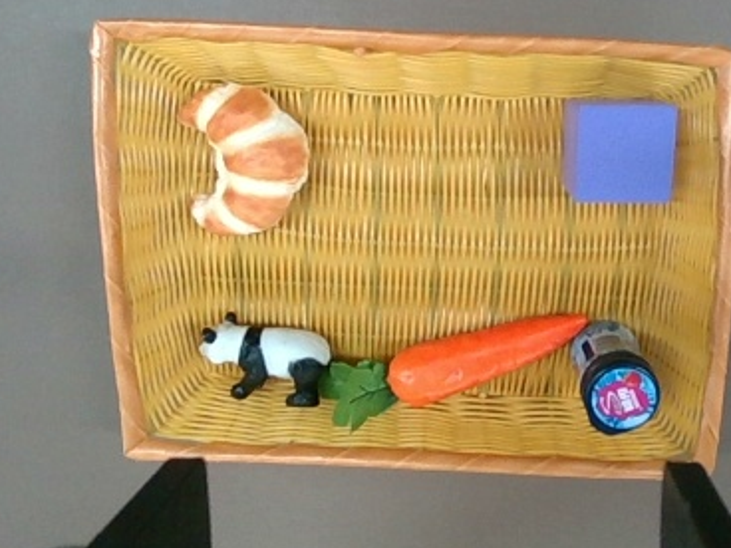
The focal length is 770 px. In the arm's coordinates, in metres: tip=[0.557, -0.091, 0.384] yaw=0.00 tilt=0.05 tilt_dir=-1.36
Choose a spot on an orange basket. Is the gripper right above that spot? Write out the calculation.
Orange basket: pixel (418, 40)
Spot straight below the gripper: (463, 232)
Error right in the picture ≈ -0.023 m
Error up in the picture ≈ 0.127 m
Picture right, in the arm's axes = (cos(yaw), sin(yaw)) = (cos(0.00), sin(0.00)) = (1.000, 0.000)
Picture up, in the arm's axes = (-sin(yaw), cos(yaw)) = (0.000, 1.000)
Move = error right * picture right + error up * picture up = -0.023 * (1.000, 0.000) + 0.127 * (0.000, 1.000) = (-0.023, 0.127) m
Target = tip + move = (0.557, -0.091) + (-0.023, 0.127) = (0.534, 0.036) m
Length of the move = sqrt((-0.023)^2 + 0.127^2) = 0.129 m
Lined up (within 0.02 m)? 0.129 >= 0.02, so no
